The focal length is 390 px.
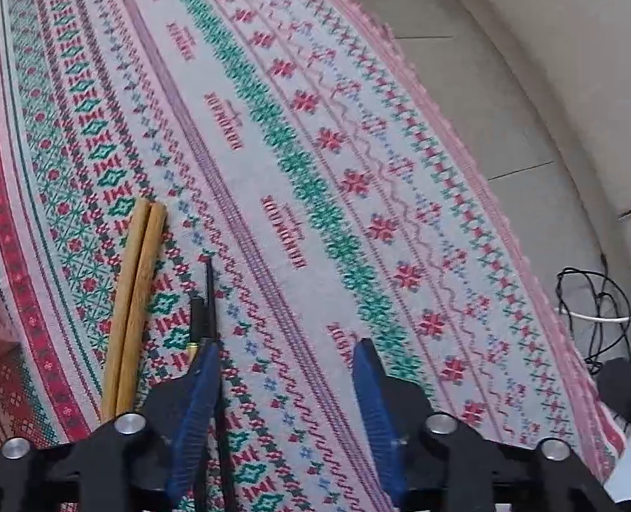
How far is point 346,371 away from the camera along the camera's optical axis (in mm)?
190

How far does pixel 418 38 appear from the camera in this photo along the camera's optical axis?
2.076ft

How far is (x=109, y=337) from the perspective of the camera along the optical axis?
0.169m

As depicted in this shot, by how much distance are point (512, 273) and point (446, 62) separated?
0.556 metres

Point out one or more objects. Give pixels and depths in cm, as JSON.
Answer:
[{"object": "patterned tablecloth", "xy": [290, 195], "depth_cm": 20.6}]

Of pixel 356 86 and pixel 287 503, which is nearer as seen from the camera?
pixel 287 503

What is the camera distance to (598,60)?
45.0 cm

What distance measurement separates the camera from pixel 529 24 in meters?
0.552

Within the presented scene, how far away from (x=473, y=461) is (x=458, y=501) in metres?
0.012

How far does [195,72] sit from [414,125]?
0.141 meters

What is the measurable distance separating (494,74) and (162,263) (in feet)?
2.406

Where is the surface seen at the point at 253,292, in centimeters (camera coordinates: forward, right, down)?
(18.9, -3.0, 1.8)

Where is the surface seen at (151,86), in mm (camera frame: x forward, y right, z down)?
(205, -97, -102)

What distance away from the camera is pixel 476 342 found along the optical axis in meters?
0.209

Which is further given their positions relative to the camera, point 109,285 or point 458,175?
point 458,175

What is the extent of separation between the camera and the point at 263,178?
205mm

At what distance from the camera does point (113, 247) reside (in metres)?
0.179

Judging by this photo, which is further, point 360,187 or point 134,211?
point 360,187
